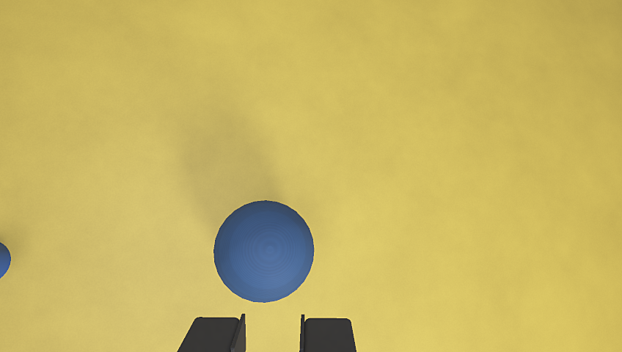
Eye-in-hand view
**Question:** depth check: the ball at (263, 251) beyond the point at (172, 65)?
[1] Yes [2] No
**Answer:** 2

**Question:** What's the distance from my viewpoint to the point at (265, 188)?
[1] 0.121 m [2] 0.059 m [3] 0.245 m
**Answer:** 3

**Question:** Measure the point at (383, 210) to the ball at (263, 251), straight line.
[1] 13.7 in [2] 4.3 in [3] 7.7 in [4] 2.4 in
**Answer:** 2

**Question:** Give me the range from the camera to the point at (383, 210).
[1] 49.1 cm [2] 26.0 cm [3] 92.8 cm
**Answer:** 2

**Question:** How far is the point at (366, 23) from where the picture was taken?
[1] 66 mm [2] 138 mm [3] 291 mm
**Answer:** 3

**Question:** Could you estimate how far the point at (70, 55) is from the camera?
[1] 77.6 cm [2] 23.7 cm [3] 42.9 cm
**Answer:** 2

